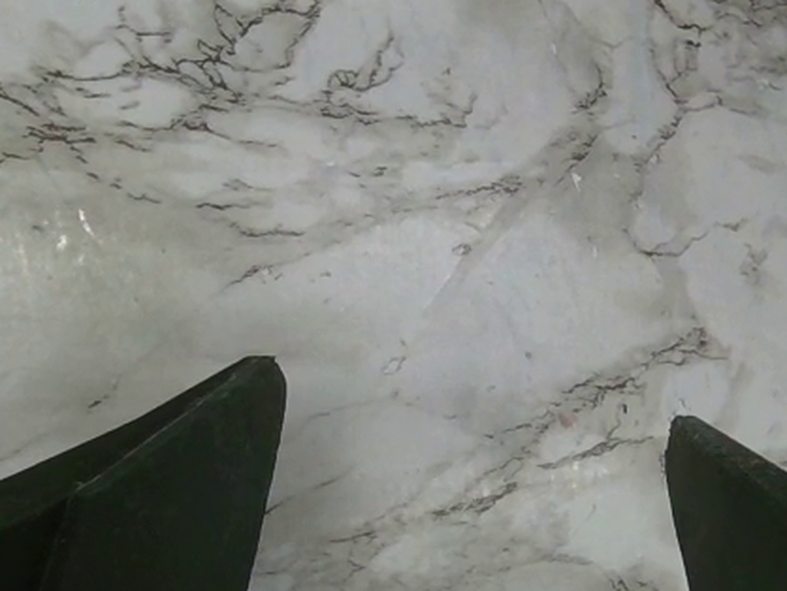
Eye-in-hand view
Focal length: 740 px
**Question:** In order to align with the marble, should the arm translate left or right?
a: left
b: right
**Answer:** b

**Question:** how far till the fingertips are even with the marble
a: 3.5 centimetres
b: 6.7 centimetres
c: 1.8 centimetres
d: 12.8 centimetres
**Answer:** d

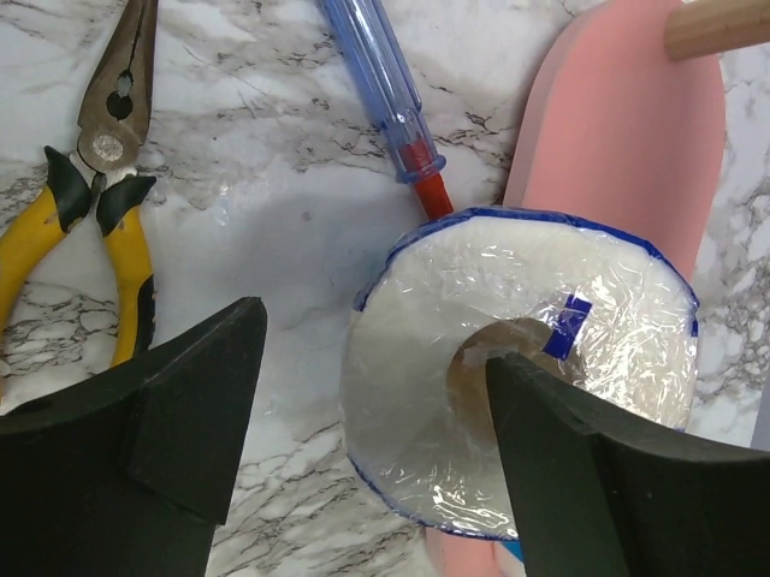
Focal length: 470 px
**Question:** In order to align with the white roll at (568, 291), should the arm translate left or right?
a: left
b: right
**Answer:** b

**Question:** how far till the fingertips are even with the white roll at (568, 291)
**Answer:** 0.8 centimetres

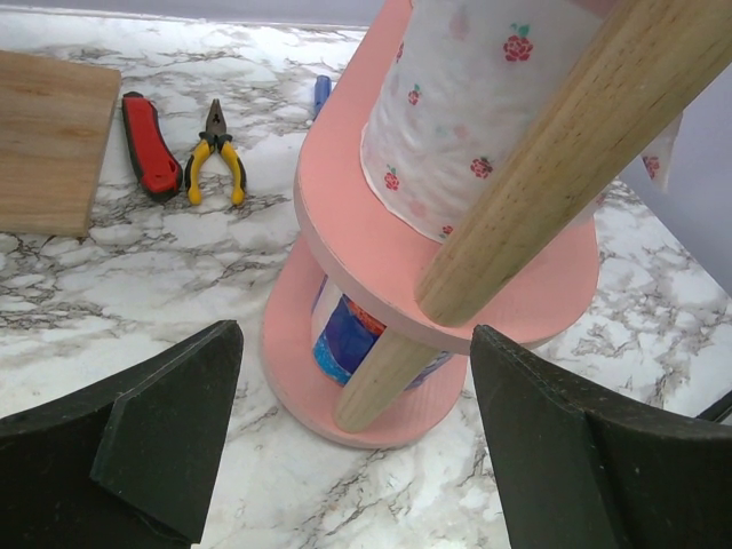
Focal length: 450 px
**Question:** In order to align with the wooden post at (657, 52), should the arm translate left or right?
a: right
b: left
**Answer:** a

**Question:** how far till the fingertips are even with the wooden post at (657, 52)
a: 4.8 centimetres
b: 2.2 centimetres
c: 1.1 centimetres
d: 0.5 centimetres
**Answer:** b

